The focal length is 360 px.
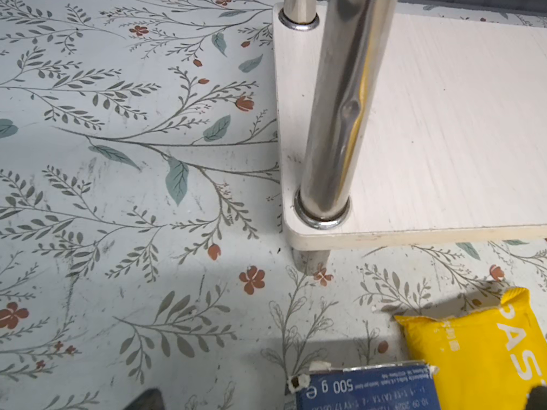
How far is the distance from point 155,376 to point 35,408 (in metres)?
0.054

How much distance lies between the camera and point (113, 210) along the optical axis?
0.265 m

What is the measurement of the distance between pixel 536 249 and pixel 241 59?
299 millimetres

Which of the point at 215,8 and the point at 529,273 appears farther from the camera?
the point at 215,8

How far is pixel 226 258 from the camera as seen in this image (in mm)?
248

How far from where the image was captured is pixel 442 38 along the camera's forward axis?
27.8cm

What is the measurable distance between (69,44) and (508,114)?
36.2cm

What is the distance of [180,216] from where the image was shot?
10.35 inches

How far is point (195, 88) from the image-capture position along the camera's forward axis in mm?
329

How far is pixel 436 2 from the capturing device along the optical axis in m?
0.468

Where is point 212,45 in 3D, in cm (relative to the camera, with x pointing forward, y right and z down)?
(35.8, -5.3, -14.0)

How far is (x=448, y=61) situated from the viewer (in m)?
0.263

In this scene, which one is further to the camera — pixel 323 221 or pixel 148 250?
pixel 148 250

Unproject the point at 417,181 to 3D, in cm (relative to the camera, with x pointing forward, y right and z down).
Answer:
(20.2, 8.5, -1.3)

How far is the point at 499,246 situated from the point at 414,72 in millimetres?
140

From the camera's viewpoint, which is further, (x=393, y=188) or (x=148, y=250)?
(x=148, y=250)

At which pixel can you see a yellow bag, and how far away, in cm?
(483, 380), 17.9 cm

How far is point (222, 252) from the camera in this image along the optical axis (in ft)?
0.818
